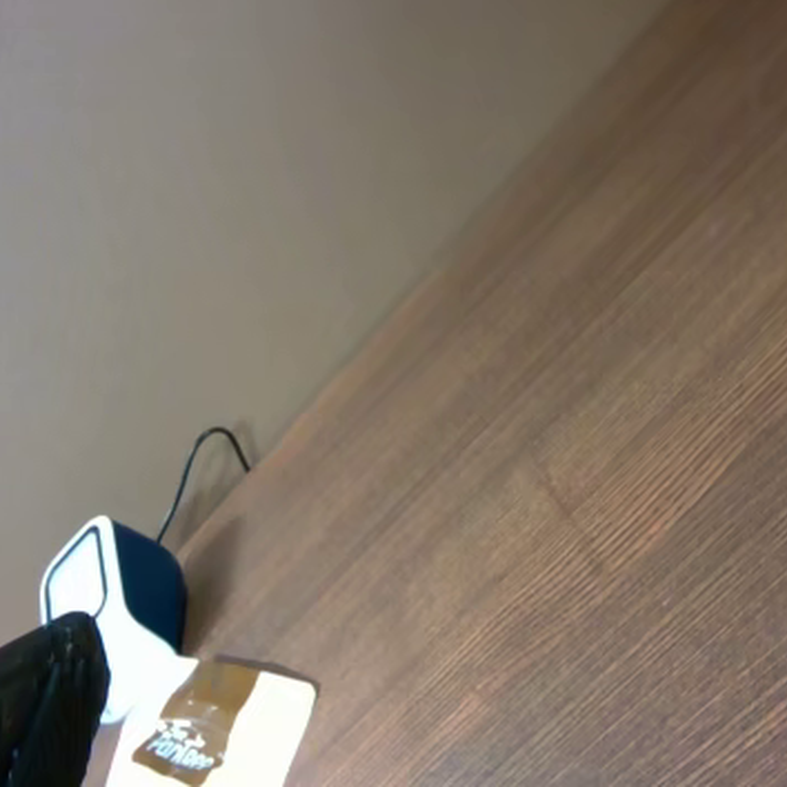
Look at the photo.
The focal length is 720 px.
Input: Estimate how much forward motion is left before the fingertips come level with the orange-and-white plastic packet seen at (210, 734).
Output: 22 cm
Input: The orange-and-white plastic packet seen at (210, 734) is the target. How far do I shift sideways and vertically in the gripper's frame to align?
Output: left by 14 cm, down by 29 cm
